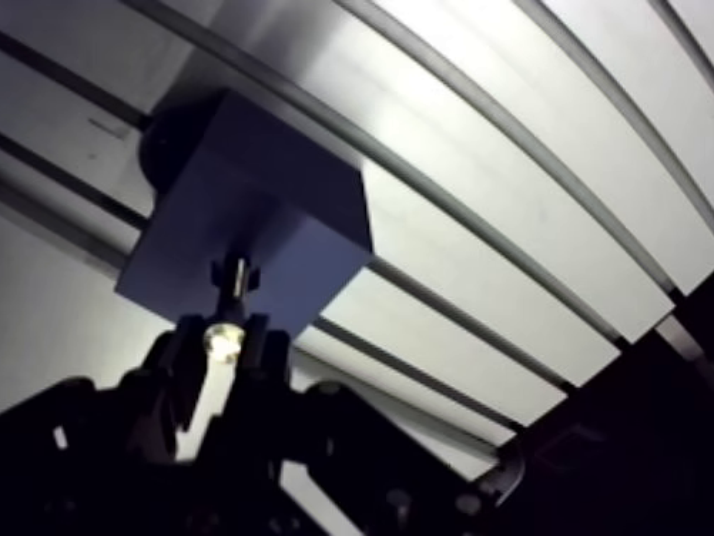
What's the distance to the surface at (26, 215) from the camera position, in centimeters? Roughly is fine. 26 centimetres.
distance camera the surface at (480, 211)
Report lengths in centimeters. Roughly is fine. 27 centimetres.
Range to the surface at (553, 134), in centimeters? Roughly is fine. 25 centimetres.
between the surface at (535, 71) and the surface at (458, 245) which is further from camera The surface at (458, 245).
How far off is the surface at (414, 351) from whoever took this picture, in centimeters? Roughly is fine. 32 centimetres.
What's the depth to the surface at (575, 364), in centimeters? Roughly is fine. 34 centimetres.
